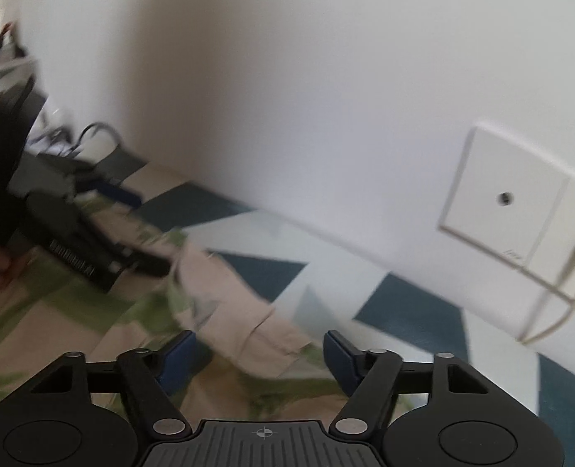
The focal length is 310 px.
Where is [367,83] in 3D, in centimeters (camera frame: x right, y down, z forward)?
(6.3, -11.6, 21.5)

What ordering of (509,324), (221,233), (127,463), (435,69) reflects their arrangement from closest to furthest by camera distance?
(127,463) → (435,69) → (509,324) → (221,233)

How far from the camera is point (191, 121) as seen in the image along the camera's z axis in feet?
1.089

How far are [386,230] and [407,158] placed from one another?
0.220 feet

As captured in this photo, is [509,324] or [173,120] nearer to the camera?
[509,324]

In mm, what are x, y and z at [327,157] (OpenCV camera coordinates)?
(35, -66, 264)

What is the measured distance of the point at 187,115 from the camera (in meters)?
0.331

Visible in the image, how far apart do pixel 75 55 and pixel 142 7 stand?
0.803 ft

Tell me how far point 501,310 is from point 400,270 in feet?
0.345

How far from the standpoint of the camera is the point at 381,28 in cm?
18.7

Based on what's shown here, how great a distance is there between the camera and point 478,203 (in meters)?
0.204

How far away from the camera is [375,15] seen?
18.3cm

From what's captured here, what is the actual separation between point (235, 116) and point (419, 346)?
273mm

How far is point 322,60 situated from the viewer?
22.4cm

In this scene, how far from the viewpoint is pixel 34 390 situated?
5.3cm

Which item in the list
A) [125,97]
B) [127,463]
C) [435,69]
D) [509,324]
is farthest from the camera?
[125,97]

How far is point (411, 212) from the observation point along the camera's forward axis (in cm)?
24.2

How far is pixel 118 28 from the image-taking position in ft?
1.063

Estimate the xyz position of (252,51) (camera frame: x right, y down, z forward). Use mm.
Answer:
(-29, -170, 252)

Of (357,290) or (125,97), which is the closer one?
(357,290)

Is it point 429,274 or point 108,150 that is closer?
point 429,274

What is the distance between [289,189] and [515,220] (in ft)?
0.676

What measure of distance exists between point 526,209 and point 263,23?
26.3cm
